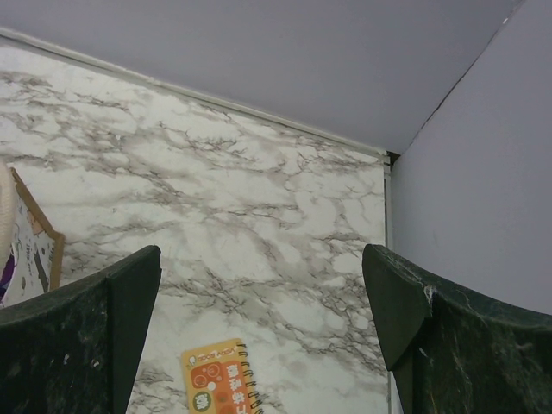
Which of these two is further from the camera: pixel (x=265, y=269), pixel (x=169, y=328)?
Pixel (x=265, y=269)
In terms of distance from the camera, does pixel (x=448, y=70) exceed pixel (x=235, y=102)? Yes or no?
No
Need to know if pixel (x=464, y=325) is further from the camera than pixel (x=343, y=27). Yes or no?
No
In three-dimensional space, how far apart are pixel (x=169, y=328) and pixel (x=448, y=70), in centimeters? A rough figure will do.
63 centimeters
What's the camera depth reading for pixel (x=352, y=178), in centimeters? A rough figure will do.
68 centimeters
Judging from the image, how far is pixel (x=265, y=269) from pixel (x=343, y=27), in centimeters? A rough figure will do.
43 centimeters
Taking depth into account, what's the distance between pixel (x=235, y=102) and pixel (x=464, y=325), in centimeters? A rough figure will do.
70 centimeters
